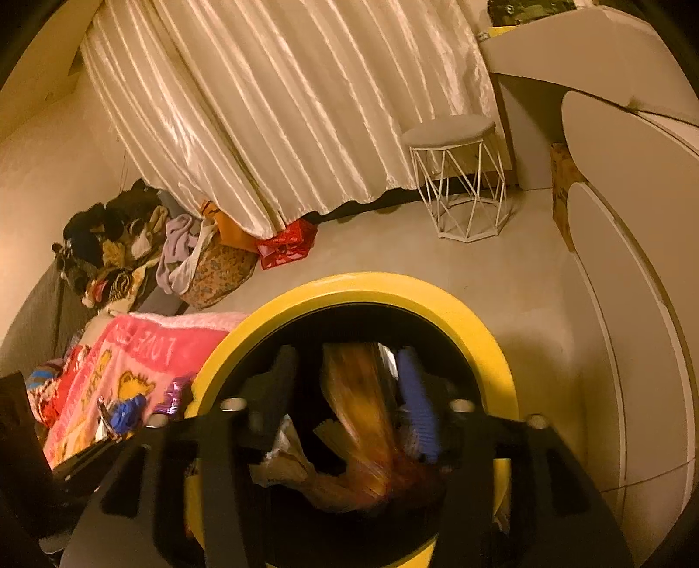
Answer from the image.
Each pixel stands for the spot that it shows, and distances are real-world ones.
spatial distance the point at (255,149) to the point at (181,100) - 54.3 centimetres
lens-to-point at (378,187) distance - 125.1 centimetres
distance from camera to the point at (524,282) - 73.4 centimetres
distance the point at (524,282) to the point at (403,212) - 73.8 centimetres
the point at (255,149) z distance from camera - 120.1 centimetres
depth reading for the point at (403,212) - 130.5 centimetres
depth to the point at (256,315) - 26.2 centimetres
the point at (328,117) z distance from camera - 101.4 centimetres
